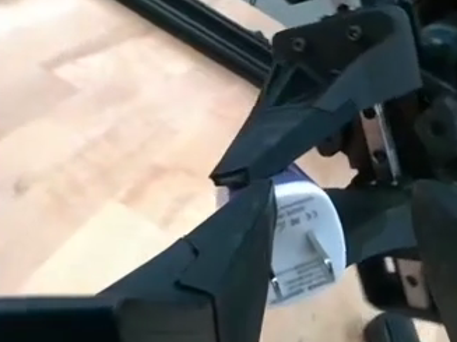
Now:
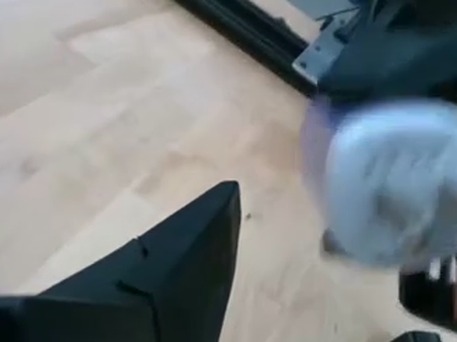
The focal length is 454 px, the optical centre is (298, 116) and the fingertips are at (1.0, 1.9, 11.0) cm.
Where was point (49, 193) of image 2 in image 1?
[40, 208]
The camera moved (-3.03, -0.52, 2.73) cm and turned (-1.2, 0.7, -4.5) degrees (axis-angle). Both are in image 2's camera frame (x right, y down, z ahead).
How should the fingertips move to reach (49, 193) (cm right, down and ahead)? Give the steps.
Same point in image 1: (40, 208)
Lens distortion: small
Without the rotation = (40, 208) rotated by (1.2, -0.7, 4.5) degrees = (27, 178)
Disparity in x = 27 − 49 = -22 px
Pixels from centre = 27 − 298 = -271 px
Depth = (focal length × move right − pixels from centre × move ahead) / disparity = (454 × (-3.03) − (-271) × 2.73) / (-22) = (-1375.62 − (-739.83)) / (-22) = -635.79 / (-22) = 28.9 cm
Right of the camera ≈ -16.0 cm
Down from the camera ≈ 5.0 cm
From the fingertips = (right, down, depth) − fingertips = (-16.0, 5.0, 28.9) − (1.0, 1.9, 11.0) = (-17.0, 3.1, 17.9) cm
Between the fingers? no
